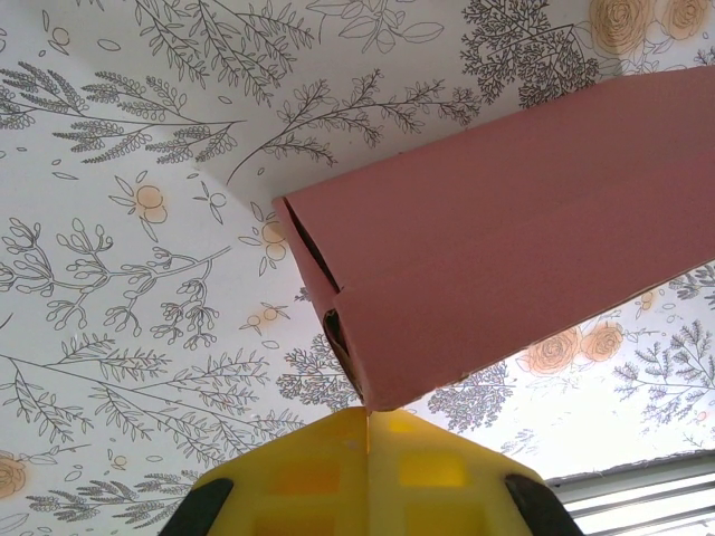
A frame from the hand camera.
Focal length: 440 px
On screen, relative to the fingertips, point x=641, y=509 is lower.
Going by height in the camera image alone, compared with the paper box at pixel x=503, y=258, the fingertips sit lower.
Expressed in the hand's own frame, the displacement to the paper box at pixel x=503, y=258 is 3.3 cm right, 2.7 cm up and 2.9 cm forward.
